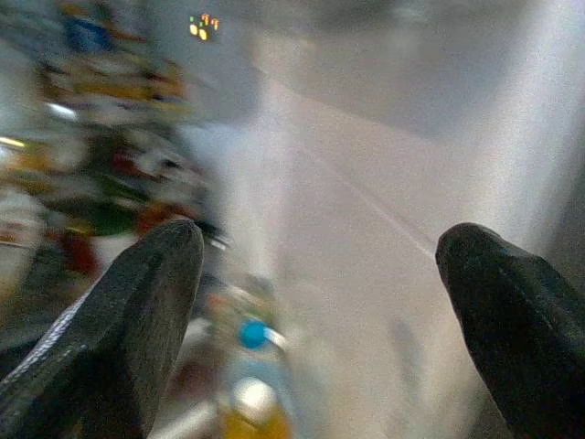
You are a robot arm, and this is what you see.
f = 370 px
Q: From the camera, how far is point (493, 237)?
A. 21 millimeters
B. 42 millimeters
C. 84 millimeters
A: C
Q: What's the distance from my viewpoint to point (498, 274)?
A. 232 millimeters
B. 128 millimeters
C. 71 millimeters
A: C
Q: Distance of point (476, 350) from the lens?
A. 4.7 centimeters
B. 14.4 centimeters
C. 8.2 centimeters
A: C
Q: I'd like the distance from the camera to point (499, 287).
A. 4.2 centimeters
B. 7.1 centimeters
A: B
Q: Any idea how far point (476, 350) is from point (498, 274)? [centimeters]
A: 2.2 centimeters
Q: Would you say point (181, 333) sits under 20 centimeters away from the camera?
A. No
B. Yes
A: B
